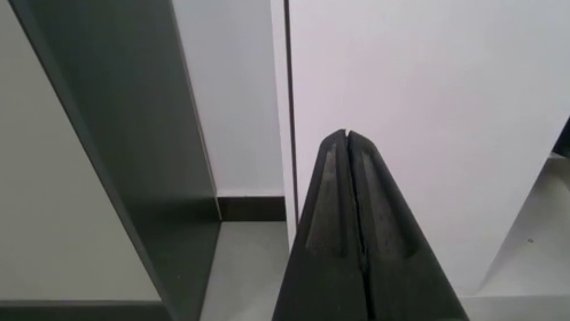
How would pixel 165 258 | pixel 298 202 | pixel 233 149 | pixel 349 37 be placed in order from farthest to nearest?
1. pixel 233 149
2. pixel 165 258
3. pixel 298 202
4. pixel 349 37

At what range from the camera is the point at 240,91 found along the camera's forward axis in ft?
2.103

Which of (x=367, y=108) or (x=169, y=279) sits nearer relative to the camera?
(x=367, y=108)

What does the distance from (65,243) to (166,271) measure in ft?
0.419

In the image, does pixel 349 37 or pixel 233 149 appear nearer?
pixel 349 37

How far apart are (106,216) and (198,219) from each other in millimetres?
261

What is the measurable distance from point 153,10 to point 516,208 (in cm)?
48.7

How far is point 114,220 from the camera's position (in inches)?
16.85

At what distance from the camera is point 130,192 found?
16.92 inches

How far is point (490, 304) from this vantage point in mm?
621

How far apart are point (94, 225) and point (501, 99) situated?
427mm

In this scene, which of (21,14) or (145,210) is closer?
(21,14)

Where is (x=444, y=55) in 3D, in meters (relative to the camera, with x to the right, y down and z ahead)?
(0.120, -0.079, 0.279)

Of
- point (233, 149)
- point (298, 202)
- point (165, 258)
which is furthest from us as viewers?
point (233, 149)

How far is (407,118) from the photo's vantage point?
31.8cm

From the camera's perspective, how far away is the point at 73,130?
343 mm

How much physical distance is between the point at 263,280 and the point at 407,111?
523mm

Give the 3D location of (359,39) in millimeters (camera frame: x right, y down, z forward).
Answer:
(54, -87, 272)

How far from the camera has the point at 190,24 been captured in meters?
0.573

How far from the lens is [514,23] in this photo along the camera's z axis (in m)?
0.260

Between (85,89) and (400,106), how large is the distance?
27.5 cm

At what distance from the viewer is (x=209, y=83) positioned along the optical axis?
2.085 ft

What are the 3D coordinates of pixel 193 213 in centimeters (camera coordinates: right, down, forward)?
(-15.2, 8.9, 65.0)
